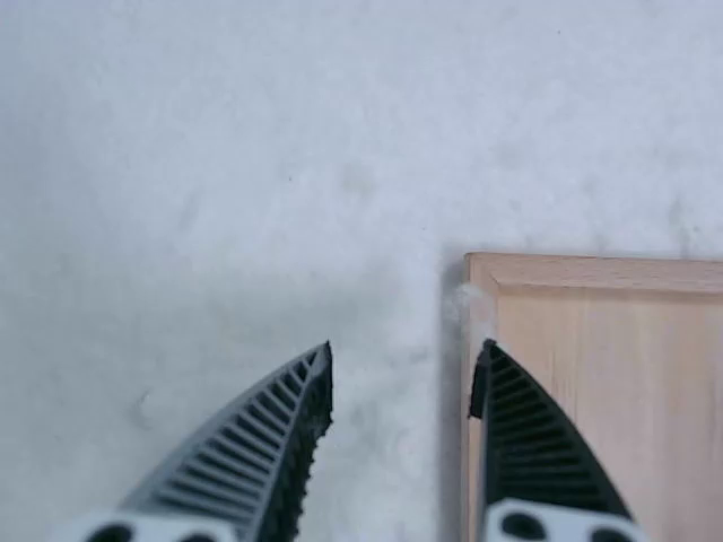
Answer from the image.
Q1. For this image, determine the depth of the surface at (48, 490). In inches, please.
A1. 5.7 inches.

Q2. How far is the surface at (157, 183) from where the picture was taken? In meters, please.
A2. 0.158 meters.

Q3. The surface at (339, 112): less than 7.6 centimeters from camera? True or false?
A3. False.

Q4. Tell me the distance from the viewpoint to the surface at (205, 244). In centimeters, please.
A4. 15.7 centimeters.

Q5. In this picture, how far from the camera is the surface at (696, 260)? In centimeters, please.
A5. 16.5 centimeters.

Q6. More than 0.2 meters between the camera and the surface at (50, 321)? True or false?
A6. False.

